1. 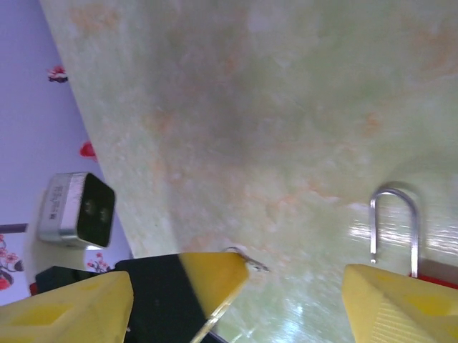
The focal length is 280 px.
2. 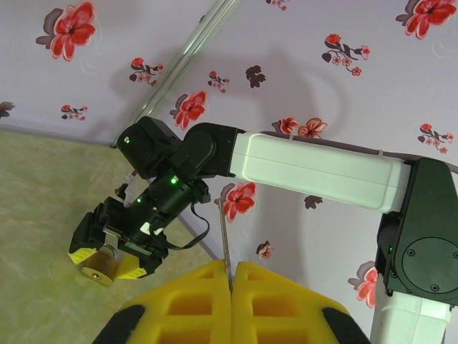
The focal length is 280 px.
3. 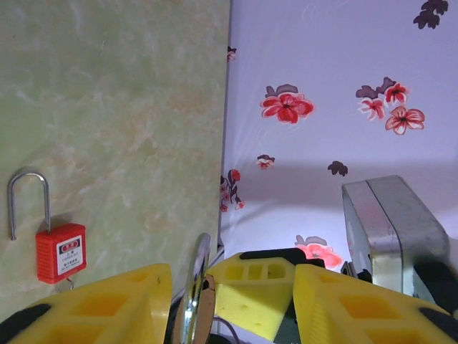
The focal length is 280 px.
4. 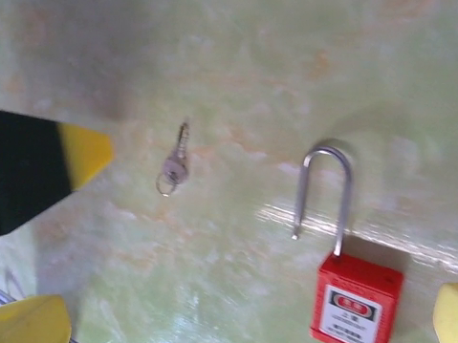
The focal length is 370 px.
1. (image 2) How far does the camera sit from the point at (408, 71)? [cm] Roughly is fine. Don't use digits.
Fifty-nine centimetres
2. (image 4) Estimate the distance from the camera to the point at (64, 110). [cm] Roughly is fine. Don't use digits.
Thirty-one centimetres
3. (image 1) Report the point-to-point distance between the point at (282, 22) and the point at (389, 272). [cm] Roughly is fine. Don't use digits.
Sixteen centimetres
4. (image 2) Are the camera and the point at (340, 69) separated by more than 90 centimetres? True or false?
False
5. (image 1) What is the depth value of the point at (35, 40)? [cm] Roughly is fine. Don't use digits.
Fifty-eight centimetres
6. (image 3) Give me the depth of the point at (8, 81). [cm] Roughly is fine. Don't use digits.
Twenty-two centimetres
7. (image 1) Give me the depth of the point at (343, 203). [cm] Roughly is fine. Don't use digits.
Twenty centimetres
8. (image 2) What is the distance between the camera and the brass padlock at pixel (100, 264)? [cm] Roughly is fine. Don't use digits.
Forty-one centimetres
